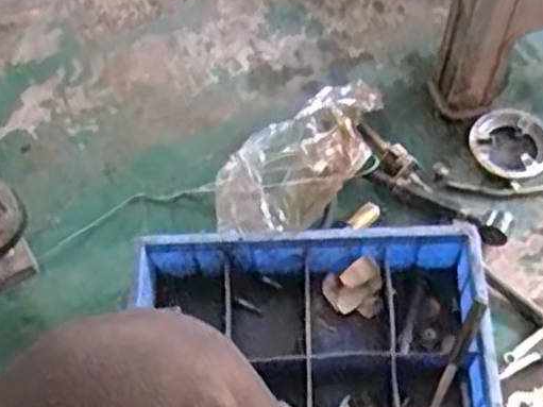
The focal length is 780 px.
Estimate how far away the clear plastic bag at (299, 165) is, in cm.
111.8
